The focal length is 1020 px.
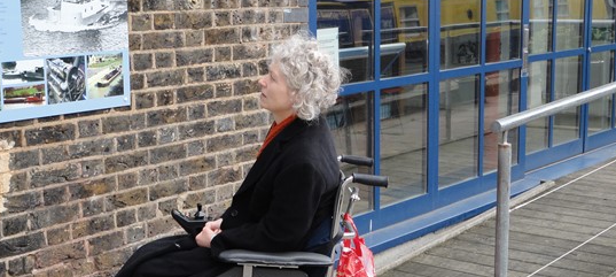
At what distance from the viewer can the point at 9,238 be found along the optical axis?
4209 millimetres

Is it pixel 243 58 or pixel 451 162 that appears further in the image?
pixel 451 162

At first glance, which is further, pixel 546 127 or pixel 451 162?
pixel 546 127

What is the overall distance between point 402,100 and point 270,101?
3088 mm

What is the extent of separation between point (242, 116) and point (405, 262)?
1676 mm

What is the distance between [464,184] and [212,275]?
13.1 ft

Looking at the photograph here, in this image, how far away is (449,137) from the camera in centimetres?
726

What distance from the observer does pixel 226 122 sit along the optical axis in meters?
5.17

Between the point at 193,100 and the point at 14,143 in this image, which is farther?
the point at 193,100

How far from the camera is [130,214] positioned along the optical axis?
4.72 metres

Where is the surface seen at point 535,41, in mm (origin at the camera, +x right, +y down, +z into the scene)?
(1843, -782, 8374)

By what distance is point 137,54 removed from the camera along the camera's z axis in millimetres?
4645

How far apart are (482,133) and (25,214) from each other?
416 centimetres

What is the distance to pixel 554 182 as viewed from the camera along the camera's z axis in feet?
26.2

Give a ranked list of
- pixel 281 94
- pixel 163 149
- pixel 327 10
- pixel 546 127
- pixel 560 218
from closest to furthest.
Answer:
pixel 281 94
pixel 163 149
pixel 327 10
pixel 560 218
pixel 546 127

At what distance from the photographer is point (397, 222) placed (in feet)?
22.1

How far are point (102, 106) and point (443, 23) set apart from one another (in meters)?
3.19

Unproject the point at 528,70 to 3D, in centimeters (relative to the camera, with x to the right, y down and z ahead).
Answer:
(175, -54, 818)

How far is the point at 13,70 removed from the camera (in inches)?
163

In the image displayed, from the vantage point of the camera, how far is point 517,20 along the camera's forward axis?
7897 mm

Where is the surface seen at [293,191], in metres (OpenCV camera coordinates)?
(-0.05, 0.18, 3.54)

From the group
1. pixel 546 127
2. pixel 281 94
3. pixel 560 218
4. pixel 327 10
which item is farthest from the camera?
pixel 546 127

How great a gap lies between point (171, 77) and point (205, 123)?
0.34 metres
